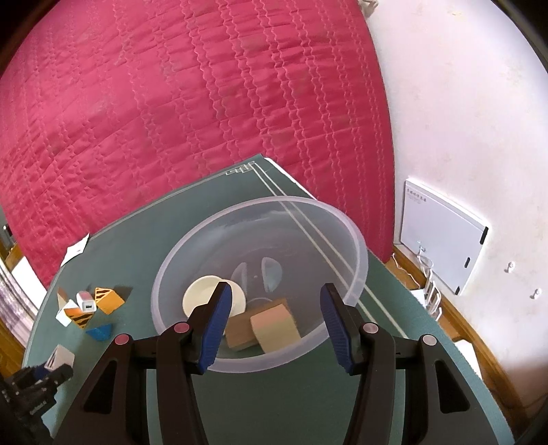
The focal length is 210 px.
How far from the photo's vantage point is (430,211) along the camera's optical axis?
61.7 centimetres

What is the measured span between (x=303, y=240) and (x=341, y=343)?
0.586ft

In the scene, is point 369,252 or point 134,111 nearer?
point 369,252

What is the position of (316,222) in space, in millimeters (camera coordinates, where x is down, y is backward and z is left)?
(-12, -259, -52)

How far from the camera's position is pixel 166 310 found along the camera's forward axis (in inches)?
7.32

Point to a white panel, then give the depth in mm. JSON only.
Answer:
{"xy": [442, 236], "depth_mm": 588}

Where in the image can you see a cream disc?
[206,294]

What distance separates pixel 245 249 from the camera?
26.2cm

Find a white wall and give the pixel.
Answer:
[462,120]

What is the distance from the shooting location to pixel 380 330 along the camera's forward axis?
7.4 cm

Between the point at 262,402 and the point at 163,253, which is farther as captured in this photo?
the point at 163,253

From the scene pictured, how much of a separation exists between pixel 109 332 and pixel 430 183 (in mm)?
929

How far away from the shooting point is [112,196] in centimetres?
51.2

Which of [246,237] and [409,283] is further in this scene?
[409,283]

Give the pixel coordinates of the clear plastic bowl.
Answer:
[356, 246]

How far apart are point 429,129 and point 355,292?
0.680m

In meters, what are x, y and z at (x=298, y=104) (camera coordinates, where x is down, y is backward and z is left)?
(-0.371, -0.535, -0.070)

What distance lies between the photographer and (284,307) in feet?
0.528

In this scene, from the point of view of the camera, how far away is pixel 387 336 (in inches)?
2.75

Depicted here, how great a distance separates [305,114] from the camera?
0.554 metres

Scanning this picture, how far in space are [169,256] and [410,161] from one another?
0.814m
